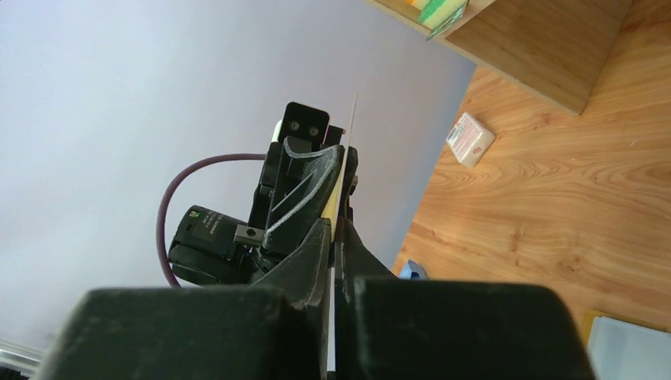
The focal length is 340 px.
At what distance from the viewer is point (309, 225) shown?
7.70 inches

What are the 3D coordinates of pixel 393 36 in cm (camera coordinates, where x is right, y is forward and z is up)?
(14.3, 78.4, 35.1)

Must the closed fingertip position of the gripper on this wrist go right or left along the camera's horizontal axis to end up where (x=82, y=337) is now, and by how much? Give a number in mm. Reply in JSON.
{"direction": "left", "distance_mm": 17}

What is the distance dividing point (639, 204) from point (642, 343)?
12.5cm

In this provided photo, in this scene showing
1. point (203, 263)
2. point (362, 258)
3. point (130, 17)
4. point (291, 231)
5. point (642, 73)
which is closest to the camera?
point (362, 258)

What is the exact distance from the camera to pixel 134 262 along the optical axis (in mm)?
722

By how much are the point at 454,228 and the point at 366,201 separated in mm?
251

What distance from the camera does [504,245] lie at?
446 millimetres

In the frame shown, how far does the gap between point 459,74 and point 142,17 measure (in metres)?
0.71

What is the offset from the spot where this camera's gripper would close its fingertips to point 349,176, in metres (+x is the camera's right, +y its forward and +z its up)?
(0.015, 0.019, 0.024)

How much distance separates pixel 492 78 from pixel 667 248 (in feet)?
1.58

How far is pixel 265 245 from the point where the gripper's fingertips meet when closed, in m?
0.07

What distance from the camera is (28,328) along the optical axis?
2.292ft

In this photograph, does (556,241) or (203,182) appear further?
(203,182)

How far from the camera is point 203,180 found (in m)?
0.73

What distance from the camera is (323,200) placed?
18.0 cm

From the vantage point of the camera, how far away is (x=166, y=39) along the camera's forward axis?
27.97 inches

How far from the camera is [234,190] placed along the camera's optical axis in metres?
0.74

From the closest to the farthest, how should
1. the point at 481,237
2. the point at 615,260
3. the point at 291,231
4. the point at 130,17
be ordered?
1. the point at 291,231
2. the point at 615,260
3. the point at 481,237
4. the point at 130,17

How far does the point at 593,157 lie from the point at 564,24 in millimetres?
163

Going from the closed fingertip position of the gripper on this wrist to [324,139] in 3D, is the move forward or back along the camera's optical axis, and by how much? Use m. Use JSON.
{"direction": "forward", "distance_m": 0.163}

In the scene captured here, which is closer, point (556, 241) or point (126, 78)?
point (556, 241)

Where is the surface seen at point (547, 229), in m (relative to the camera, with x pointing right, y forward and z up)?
(0.251, 0.393, -0.048)

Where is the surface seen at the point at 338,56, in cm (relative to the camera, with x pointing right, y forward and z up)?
(1.4, 76.6, 29.7)

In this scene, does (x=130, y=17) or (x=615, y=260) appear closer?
(x=615, y=260)

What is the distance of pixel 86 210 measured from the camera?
2.313ft

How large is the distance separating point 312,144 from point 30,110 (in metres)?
0.71
